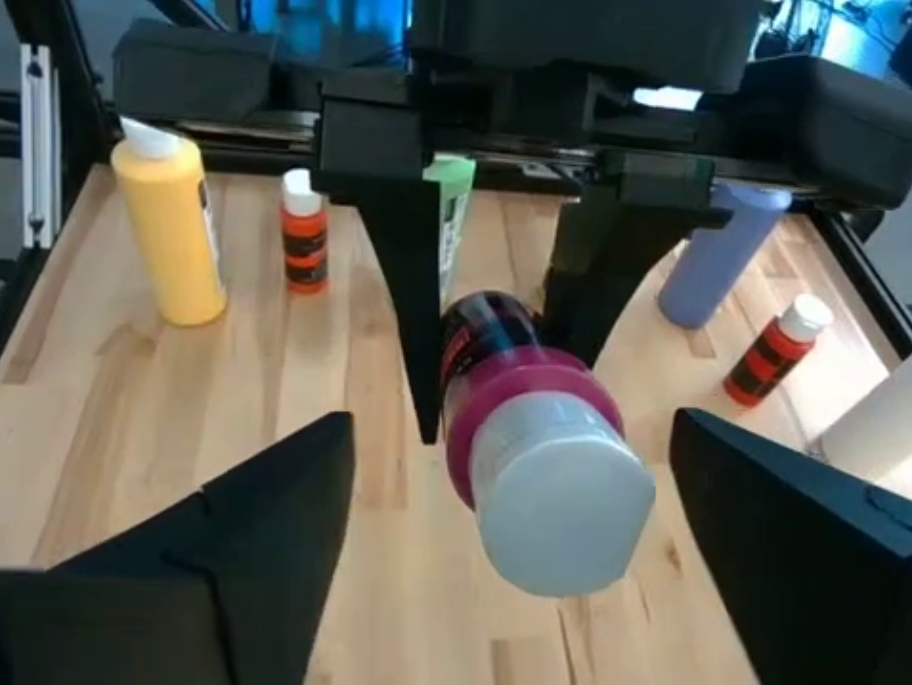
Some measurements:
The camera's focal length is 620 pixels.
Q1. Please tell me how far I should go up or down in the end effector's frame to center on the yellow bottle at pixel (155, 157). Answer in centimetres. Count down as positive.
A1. -2.5

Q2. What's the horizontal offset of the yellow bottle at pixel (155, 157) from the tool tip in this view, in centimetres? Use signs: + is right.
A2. -19.3

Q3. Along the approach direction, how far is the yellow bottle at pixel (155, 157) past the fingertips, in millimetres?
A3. 276

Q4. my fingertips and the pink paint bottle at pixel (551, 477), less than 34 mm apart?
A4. Yep

